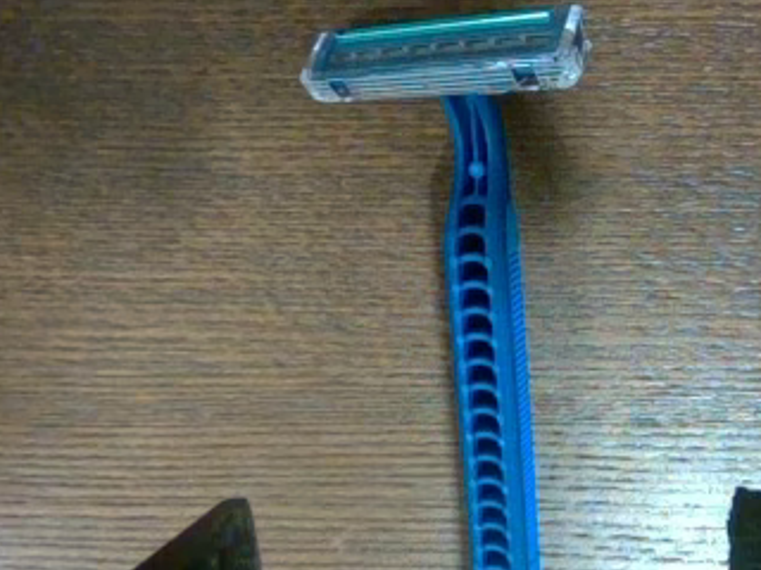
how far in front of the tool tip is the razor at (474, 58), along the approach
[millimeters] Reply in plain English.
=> The approach depth from the fingertips to the razor at (474, 58) is about 36 mm.
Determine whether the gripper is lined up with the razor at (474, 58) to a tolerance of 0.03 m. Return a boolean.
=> False
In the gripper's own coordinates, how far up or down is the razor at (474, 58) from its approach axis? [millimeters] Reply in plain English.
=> The up/down offset of the razor at (474, 58) from the tool axis, in the tool frame, is 52 mm up.
